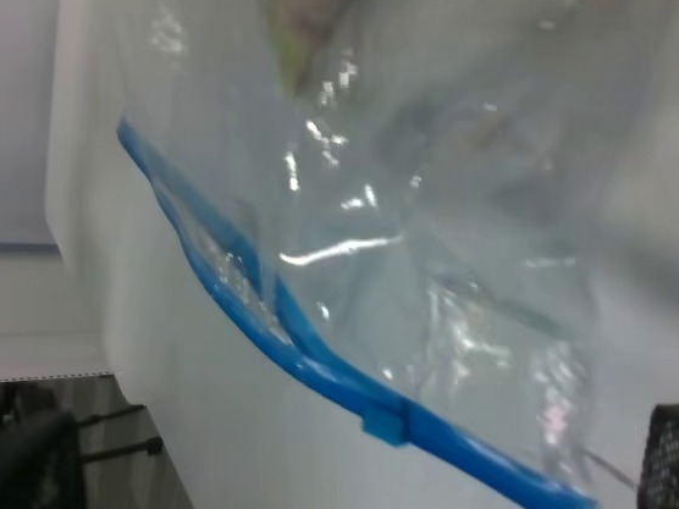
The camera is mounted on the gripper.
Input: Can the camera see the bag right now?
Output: yep
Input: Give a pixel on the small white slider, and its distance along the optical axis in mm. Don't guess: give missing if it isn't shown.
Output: missing
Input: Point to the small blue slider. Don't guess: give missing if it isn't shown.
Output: <386, 425>
